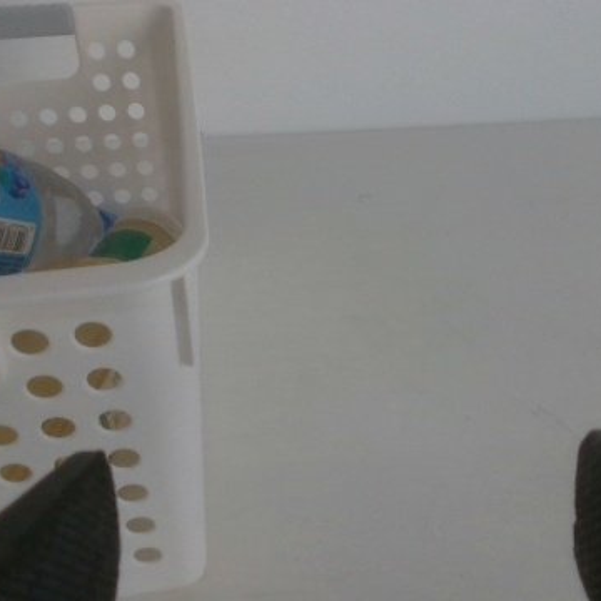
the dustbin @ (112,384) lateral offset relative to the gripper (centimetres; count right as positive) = -6.2
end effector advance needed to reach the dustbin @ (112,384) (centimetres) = 8.0
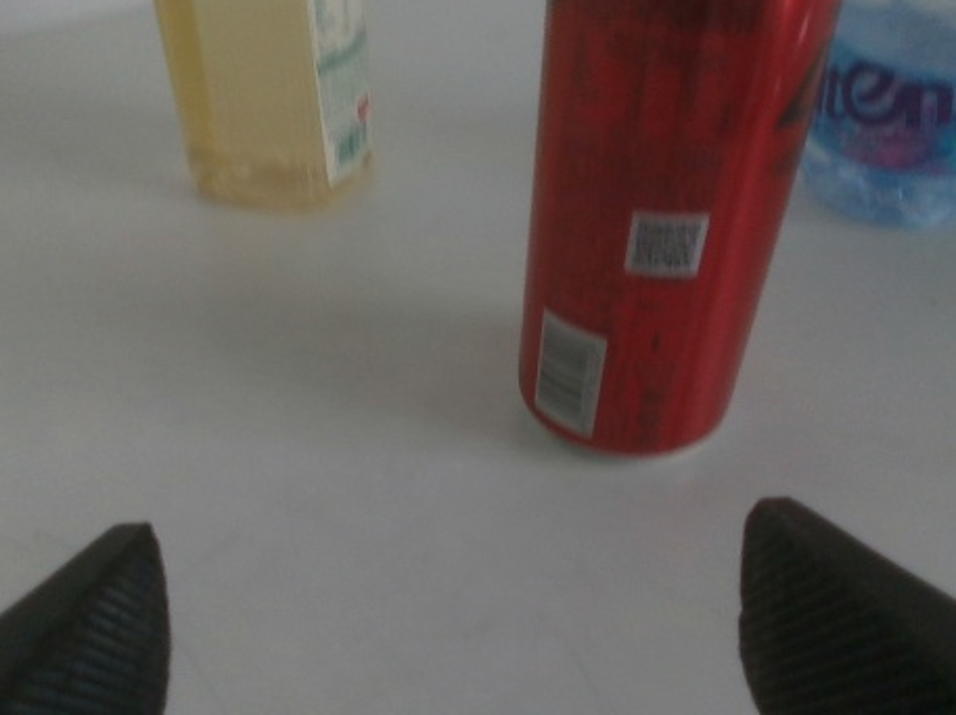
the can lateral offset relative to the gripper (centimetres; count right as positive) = 4.3
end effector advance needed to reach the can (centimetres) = 8.7
